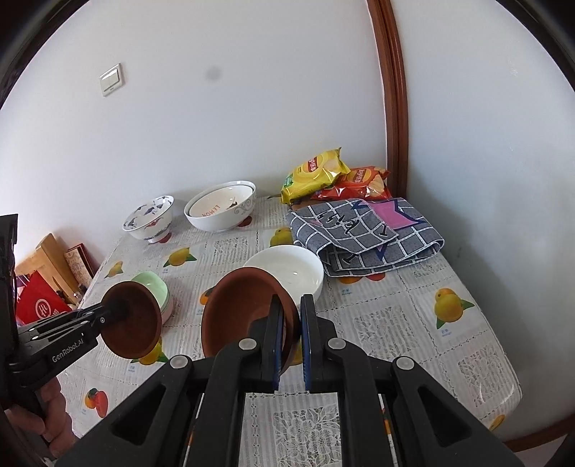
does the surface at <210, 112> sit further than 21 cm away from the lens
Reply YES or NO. YES
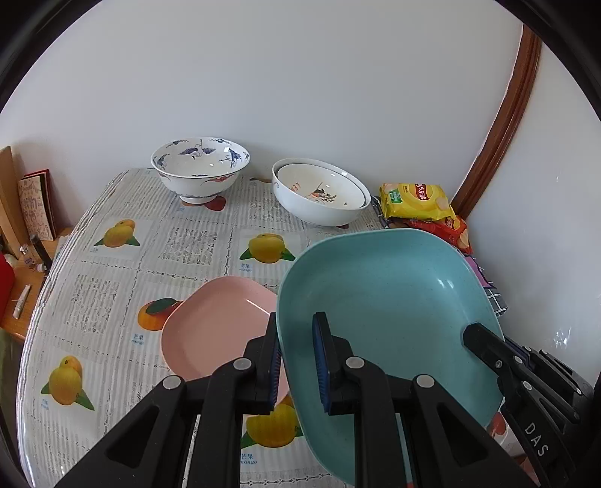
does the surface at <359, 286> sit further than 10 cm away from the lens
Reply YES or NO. YES
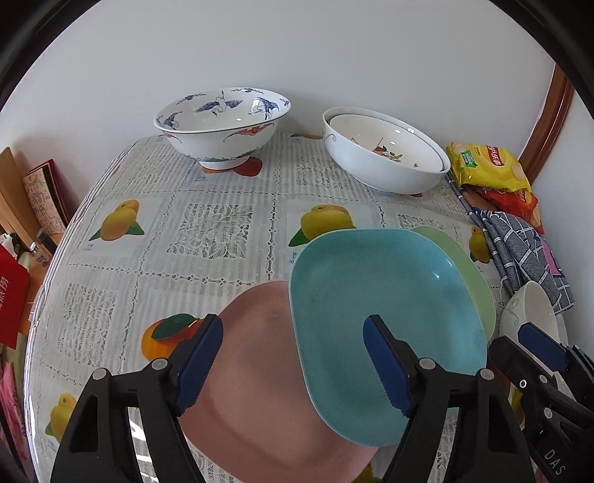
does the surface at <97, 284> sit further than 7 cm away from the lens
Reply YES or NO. YES
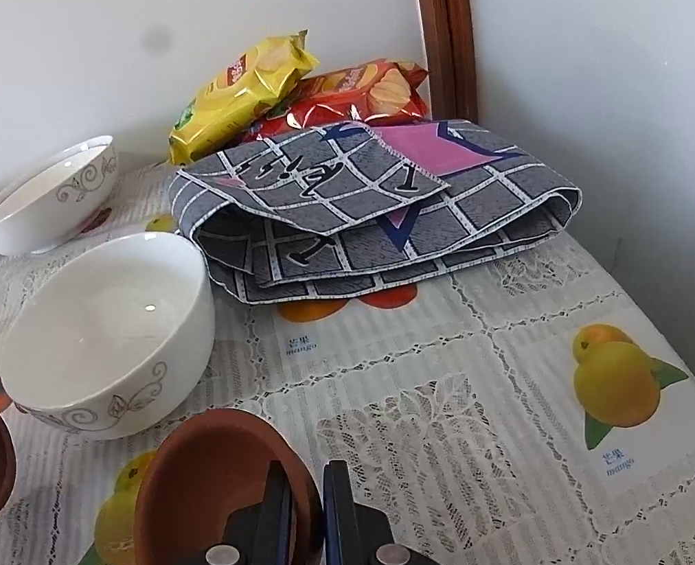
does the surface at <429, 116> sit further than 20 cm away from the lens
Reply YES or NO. YES
